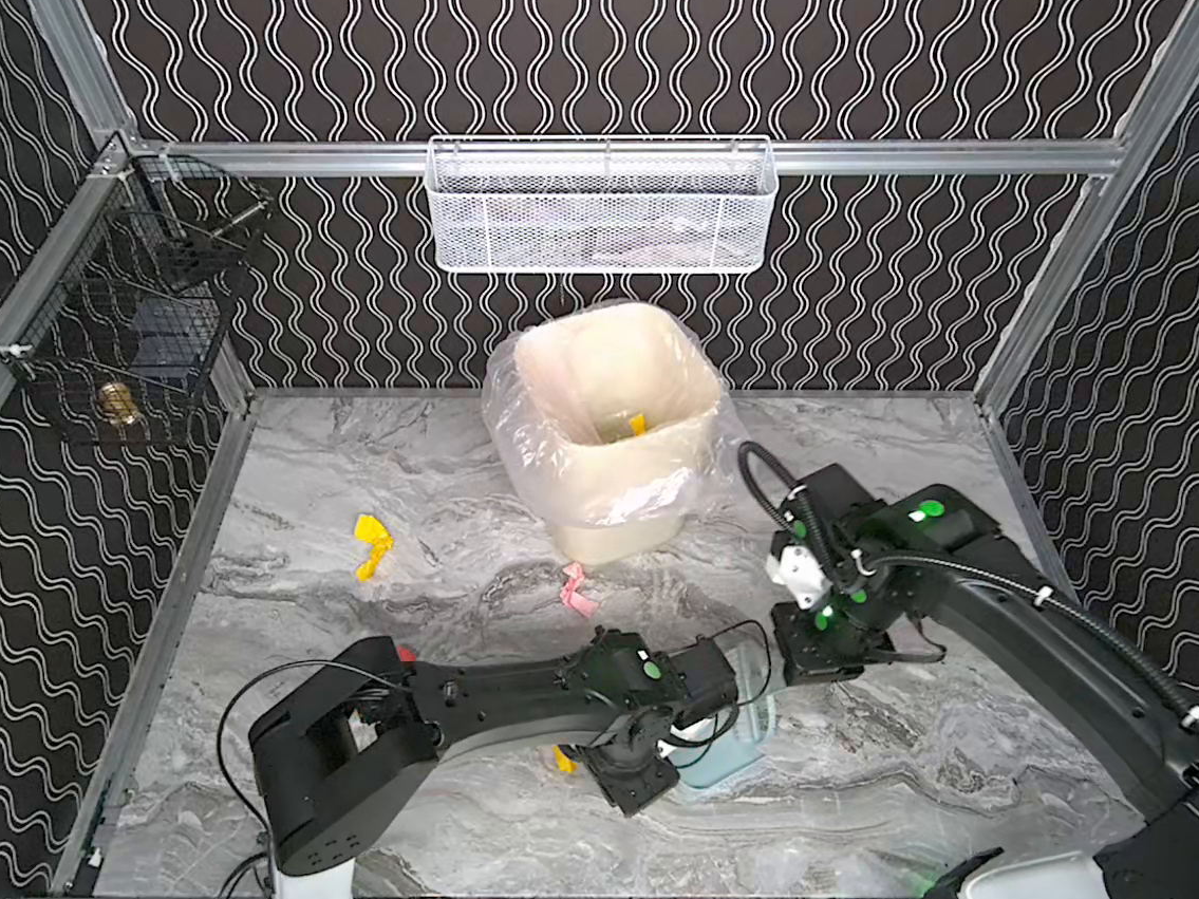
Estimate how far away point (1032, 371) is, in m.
1.177
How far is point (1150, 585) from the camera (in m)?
0.916
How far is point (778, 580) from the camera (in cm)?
75.6
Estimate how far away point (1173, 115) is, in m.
0.888
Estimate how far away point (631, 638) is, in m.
0.640
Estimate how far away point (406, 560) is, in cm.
104.5
